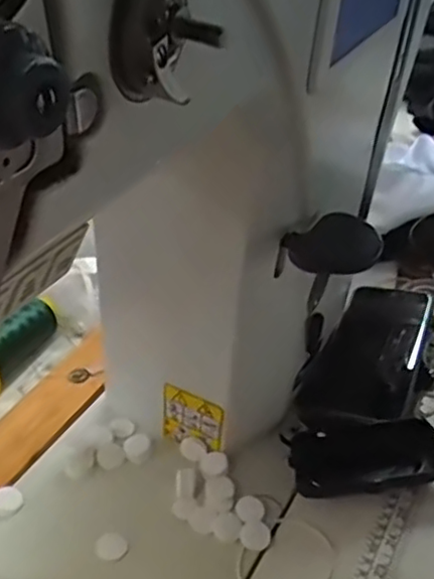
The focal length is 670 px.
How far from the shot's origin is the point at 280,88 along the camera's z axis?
30.0 centimetres

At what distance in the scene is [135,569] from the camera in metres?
0.43

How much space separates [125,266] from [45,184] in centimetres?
25.3

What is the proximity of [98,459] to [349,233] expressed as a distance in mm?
250

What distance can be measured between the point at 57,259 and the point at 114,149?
45 mm

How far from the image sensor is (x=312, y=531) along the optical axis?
0.46 m

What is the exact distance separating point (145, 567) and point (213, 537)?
0.163 ft

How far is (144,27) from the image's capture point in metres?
0.18

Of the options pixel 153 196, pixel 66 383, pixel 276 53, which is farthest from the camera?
pixel 66 383

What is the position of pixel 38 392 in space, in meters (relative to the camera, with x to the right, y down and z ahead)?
(-0.150, 0.087, 0.563)

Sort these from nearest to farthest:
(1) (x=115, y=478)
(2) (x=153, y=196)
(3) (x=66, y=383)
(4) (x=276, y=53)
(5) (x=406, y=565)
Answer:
(4) (x=276, y=53) → (2) (x=153, y=196) → (5) (x=406, y=565) → (1) (x=115, y=478) → (3) (x=66, y=383)

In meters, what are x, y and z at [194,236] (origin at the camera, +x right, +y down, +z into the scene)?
(-0.013, -0.030, 0.387)

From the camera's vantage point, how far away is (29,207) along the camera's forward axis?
182mm

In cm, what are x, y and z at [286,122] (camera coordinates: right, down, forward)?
(3.3, -7.9, 32.3)

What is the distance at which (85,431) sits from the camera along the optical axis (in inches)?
19.58

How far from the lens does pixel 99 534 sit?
1.469 feet

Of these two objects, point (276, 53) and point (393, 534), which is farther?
point (393, 534)

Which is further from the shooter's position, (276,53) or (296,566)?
(296,566)

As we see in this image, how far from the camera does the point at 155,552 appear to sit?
441 mm

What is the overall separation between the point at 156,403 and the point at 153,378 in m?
0.03

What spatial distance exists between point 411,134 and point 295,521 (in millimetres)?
670

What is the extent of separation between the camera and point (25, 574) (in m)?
0.42

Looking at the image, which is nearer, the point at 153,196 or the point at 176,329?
the point at 153,196
